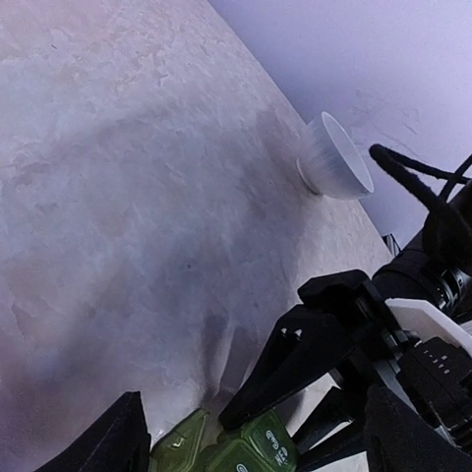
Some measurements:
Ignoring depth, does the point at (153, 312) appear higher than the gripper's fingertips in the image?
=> Yes.
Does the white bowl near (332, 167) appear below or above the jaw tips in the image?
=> Above.
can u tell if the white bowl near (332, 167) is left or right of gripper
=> Right.
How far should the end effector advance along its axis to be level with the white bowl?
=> 31.1 centimeters.
